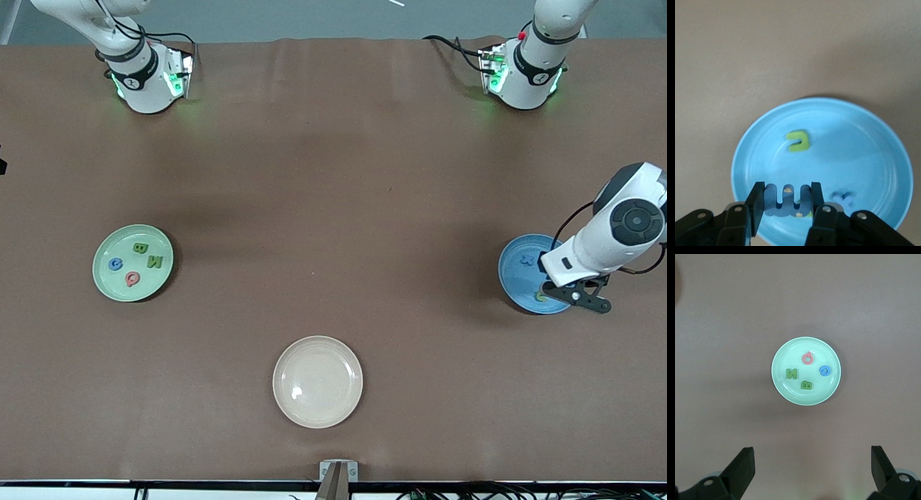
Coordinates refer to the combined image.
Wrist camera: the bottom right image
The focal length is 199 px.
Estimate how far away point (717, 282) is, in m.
0.554
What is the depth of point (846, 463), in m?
0.638
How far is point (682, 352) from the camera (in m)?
0.587
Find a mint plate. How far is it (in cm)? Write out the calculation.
Location: (782, 388)
Edge pixels: (781, 346), (831, 395)
Size in pixels = √((831 − 781)² + (395 − 346)²) = 70 px
Physical size ≈ 20.0 cm
Depth = focal length × physical size / size in pixels = 199 × 20.0 / 70 = 56.9 cm
